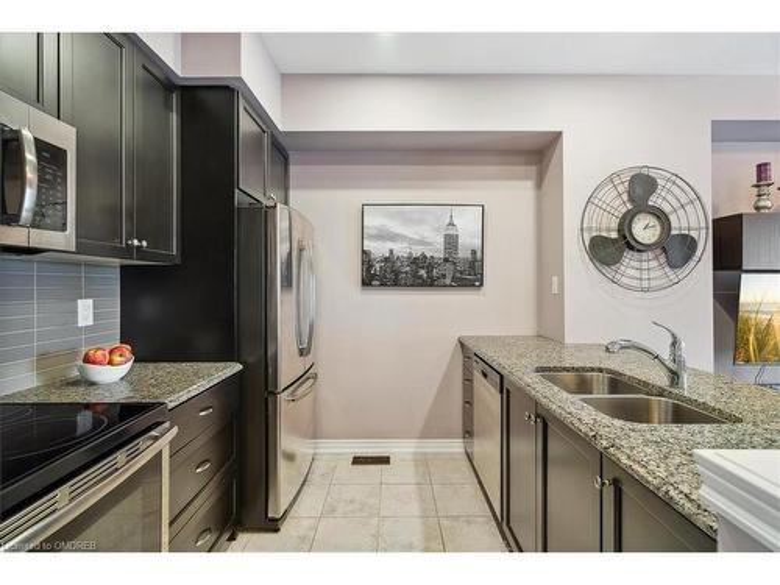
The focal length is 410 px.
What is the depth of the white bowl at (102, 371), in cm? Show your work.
Edge pixels: (78, 371), (133, 365)
Physical size ≈ 21.8 cm
Size in pixels = √((133 - 78)² + (371 - 365)²) = 55 px
Distance = focal length × physical size / size in pixels = 410 × 21.8 / 55 = 162.5 cm
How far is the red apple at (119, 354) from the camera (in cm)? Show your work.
Edge pixels: (108, 354), (133, 354)
Physical size ≈ 10.3 cm
Size in pixels = 133 - 108 = 25 px
Distance = focal length × physical size / size in pixels = 410 × 10.3 / 25 = 168.9 cm
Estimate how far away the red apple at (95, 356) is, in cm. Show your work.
Edge pixels: (83, 356), (108, 356)
Physical size ≈ 10.4 cm
Size in pixels = 108 - 83 = 25 px
Distance = focal length × physical size / size in pixels = 410 × 10.4 / 25 = 170.6 cm
